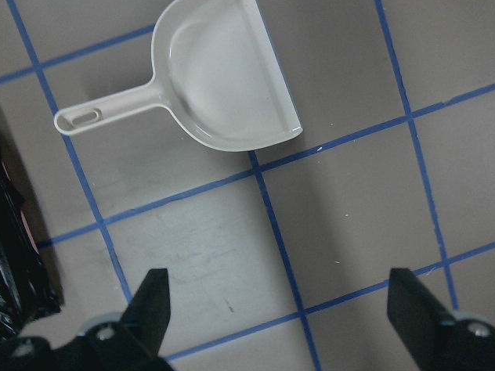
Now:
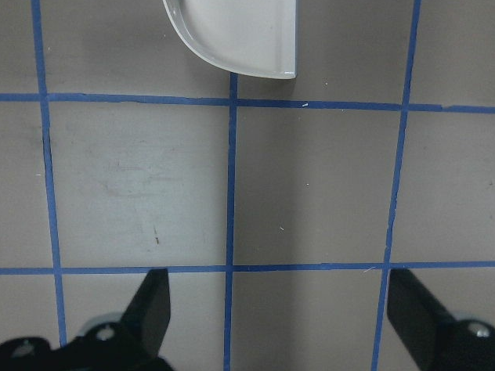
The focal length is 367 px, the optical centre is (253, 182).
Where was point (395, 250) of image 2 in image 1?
[450, 245]
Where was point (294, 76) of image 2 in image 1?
[301, 130]
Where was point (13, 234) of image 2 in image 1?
hidden
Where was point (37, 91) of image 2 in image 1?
[94, 221]
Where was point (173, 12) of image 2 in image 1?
[181, 118]
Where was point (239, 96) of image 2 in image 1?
[260, 163]
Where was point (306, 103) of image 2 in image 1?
[320, 147]
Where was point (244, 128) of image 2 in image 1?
[273, 188]
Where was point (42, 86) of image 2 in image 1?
[97, 215]
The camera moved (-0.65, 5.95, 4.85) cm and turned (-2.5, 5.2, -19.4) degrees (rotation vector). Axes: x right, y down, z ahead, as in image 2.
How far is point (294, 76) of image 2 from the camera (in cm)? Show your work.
Match in image 1: (301, 130)
Lens distortion: small
Without the rotation = (301, 130) rotated by (2.5, -5.2, 19.4) degrees = (285, 128)
Parallax in y = 128 - 76 = 52 px
Pixels from centre = 128 - 182 = -54 px
Depth = (focal length × move down - pixels from centre × move ahead) / parallax = (367 × 5.95 - (-54) × 4.85) / 52 = (2183.65 - (-261.9)) / 52 = 2445.55 / 52 = 47.0 cm
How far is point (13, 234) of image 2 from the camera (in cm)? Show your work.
Match in image 1: hidden, so can't triangulate
Depth ≈ 48.8 cm
